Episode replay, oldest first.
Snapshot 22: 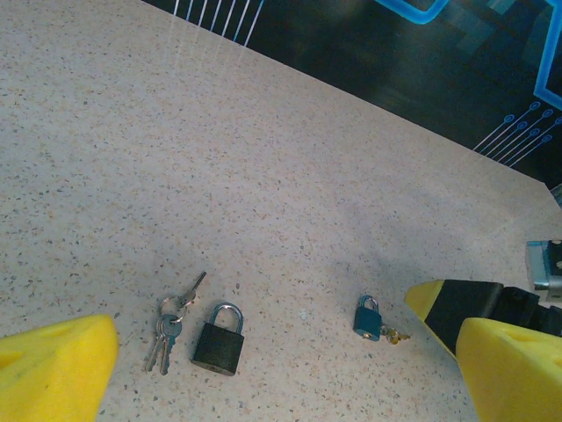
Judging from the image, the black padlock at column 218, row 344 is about 53 mm long.
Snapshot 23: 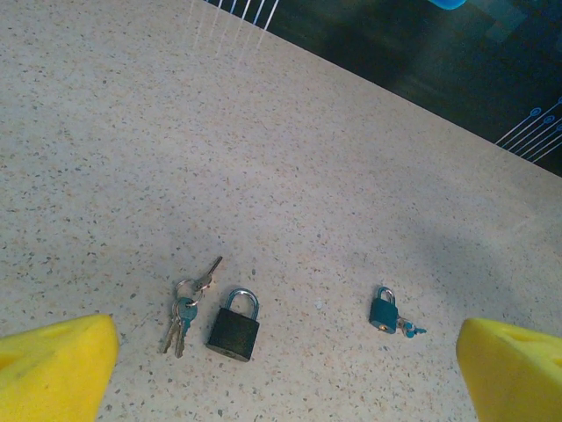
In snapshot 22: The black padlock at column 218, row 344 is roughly 32 mm across.
